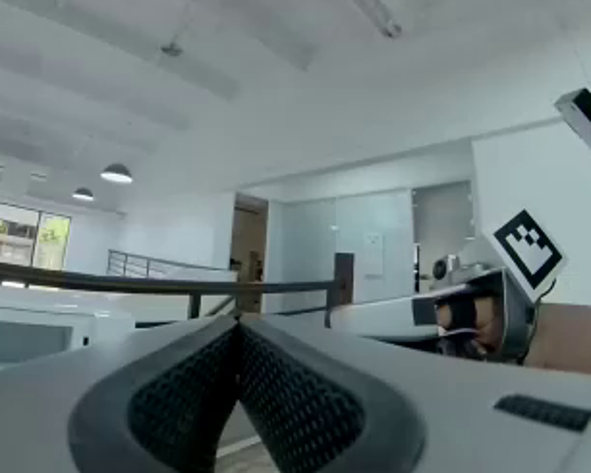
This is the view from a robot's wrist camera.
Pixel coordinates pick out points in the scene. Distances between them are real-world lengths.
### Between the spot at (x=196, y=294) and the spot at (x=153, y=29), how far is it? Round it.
~3.4 meters

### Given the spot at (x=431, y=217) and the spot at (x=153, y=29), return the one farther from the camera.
the spot at (x=431, y=217)

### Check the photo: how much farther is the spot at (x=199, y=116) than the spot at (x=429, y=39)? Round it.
~2.3 meters

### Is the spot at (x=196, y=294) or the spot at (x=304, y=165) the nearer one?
the spot at (x=196, y=294)

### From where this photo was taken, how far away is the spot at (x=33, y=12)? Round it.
~1.9 meters

